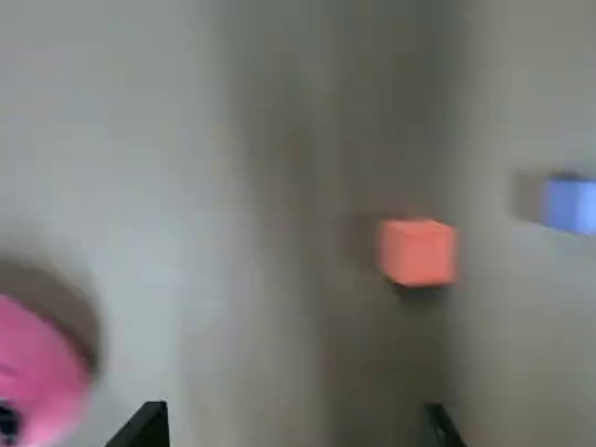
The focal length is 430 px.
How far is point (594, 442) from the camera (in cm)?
71.7
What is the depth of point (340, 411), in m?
0.583
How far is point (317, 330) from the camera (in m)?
0.541
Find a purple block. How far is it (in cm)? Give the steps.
Position in the image: (581, 206)
Opposite edges: (585, 234), (589, 180)
Apparent size = sqrt((589 - 585)^2 + (234 - 180)^2) = 54 px
Physical size: about 6.4 cm
Depth = focal length * physical size / apparent size = 430 * 6.4 / 54 = 51.0 cm
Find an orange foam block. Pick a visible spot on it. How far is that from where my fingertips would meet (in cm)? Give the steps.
Where the fingertips would meet: pixel (297, 409), depth: about 15.6 cm
Orange foam block: pixel (417, 247), depth: about 47.9 cm
Forward = object depth - fingertip depth = 47.9 - 15.6 = 32.3 cm
Right of the fingertips: about 11.8 cm
Down from the fingertips: about -7.7 cm
Straight-line distance = sqrt(forward^2 + right^2 + down^2) = sqrt(32.3^2 + 11.8^2 + (-7.7)^2) = 35.2 cm
